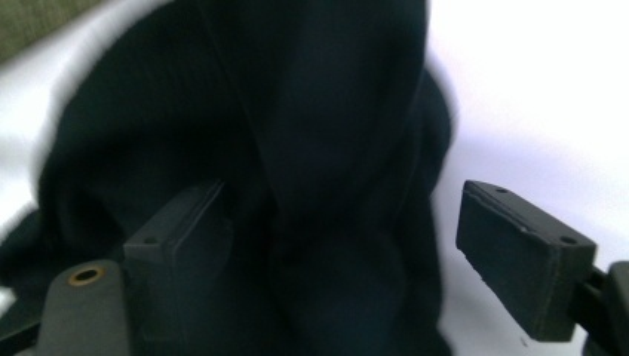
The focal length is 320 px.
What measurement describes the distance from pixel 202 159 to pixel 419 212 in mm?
81

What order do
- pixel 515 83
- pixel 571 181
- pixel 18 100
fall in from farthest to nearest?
pixel 18 100, pixel 515 83, pixel 571 181

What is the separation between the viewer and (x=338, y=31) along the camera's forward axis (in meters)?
0.09

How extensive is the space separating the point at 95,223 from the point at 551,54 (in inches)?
9.23

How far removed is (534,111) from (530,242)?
120 millimetres

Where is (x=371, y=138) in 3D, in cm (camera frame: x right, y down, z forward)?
(1.9, -1.3, 10.4)

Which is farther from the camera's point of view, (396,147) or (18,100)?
(18,100)

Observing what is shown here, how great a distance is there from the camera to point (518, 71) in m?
0.17

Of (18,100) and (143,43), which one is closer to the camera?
(143,43)

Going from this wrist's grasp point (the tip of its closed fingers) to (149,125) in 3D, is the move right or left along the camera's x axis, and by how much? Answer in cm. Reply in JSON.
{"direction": "left", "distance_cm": 6.2}

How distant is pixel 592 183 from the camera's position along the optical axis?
0.431 feet

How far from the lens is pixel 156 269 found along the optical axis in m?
0.07

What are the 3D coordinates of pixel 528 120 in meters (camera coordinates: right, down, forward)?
(0.104, -0.027, 0.155)

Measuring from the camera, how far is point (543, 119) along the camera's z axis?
15.3 cm

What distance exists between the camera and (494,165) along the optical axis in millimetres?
144

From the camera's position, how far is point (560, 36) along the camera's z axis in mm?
184

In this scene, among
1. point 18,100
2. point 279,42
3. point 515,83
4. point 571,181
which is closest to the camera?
point 279,42

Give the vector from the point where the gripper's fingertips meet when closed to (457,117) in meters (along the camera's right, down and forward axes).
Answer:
(0.064, -0.037, 0.051)

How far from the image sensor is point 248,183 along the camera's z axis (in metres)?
0.11

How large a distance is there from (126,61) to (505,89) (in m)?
0.17

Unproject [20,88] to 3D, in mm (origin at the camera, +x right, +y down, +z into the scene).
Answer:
(-237, -72, 259)

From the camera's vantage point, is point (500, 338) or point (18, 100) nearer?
point (500, 338)

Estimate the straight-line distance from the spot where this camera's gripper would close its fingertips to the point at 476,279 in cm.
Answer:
5.8

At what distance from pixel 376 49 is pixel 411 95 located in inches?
0.75

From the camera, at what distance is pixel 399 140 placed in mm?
109

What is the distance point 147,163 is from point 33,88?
232mm

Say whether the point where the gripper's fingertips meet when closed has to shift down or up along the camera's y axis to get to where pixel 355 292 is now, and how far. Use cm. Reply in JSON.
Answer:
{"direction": "down", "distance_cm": 2.7}
